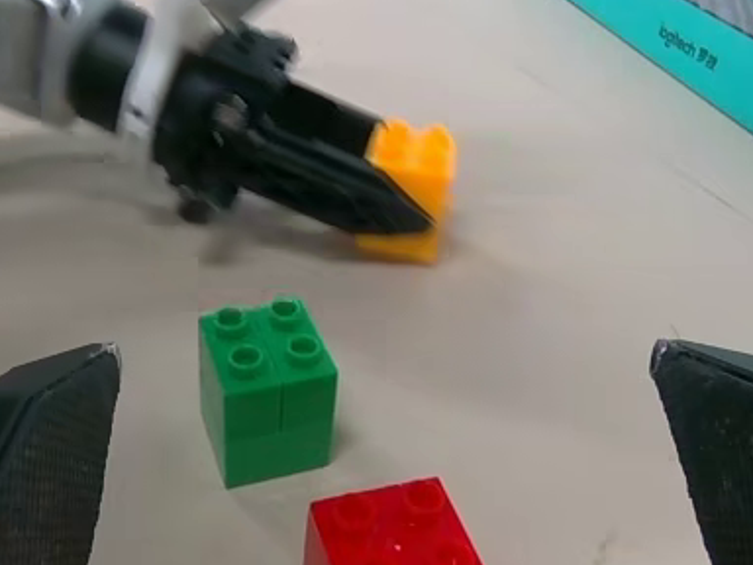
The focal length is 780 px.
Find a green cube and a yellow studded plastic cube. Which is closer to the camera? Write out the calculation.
Green cube: at (269, 371), depth ≈ 19.2 cm
Yellow studded plastic cube: at (416, 155), depth ≈ 28.0 cm
Comparison: 19.2 < 28.0
Answer: green cube
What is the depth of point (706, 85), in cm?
44.4
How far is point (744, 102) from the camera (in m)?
0.42
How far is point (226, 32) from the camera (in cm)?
25.7
